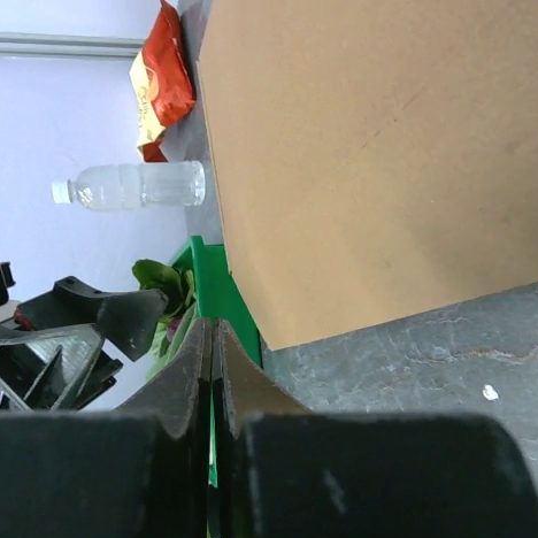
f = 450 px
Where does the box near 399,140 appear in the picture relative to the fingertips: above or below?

Above

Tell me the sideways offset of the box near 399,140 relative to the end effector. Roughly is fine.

Right: 2 inches

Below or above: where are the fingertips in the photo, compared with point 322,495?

Above

